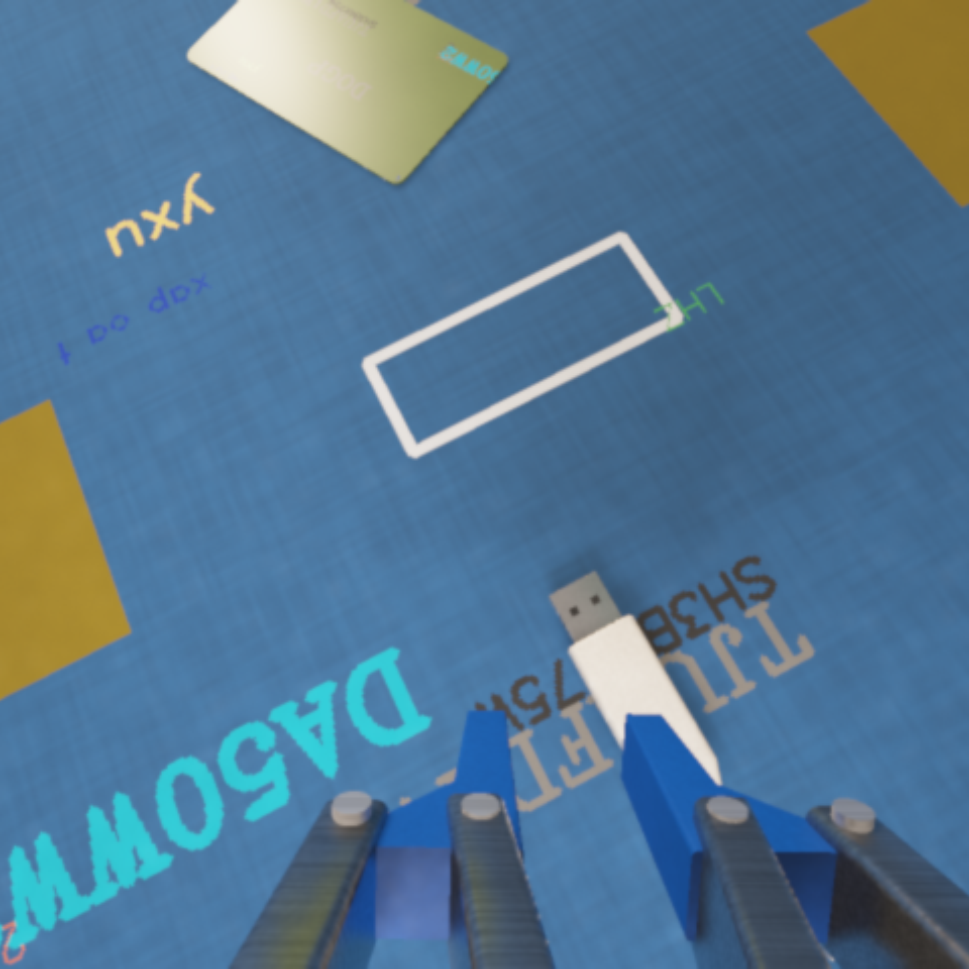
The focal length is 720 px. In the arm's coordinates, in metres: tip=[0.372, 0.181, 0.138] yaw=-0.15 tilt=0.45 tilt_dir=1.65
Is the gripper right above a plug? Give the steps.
Plug: pixel (622, 665)
Where the gripper would land: (555, 733)
Offset right in the picture ≈ 0.014 m
Offset up in the picture ≈ 0.014 m
Picture right, in the arm's axes = (cos(yaw), sin(yaw)) = (cos(-0.15), sin(-0.15)) = (0.989, -0.149)
Picture up, in the arm's axes = (-sin(yaw), cos(yaw)) = (0.149, 0.989)
Move = offset right × picture right + offset up × picture up = 0.014 × (0.989, -0.149) + 0.014 × (0.149, 0.989) = (0.016, 0.012) m
New position = tip + move = (0.372, 0.181) + (0.016, 0.012) = (0.388, 0.193) m
Length of the move = √(0.016² + 0.012²) = 0.02000 m
Lined up (within 0.02 m)? 0.02000 ≥ 0.02, so no
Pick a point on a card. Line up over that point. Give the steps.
Card: pixel (354, 73)
Where the gripper would land: (555, 733)
Offset right in the picture ≈ -0.057 m
Offset up in the picture ≈ 0.185 m
Picture right, in the arm's axes = (cos(yaw), sin(yaw)) = (cos(-0.15), sin(-0.15)) = (0.989, -0.149)
Picture up, in the arm's axes = (-sin(yaw), cos(yaw)) = (0.149, 0.989)
Move = offset right × picture right + offset up × picture up = -0.057 × (0.989, -0.149) + 0.185 × (0.149, 0.989) = (-0.029, 0.191) m
New position = tip + move = (0.372, 0.181) + (-0.029, 0.191) = (0.343, 0.372) m
Length of the move = √((-0.029)² + 0.191²) = 0.193 m
Lined up before moving (within 0.02 m)? 0.193 ≥ 0.02, so no
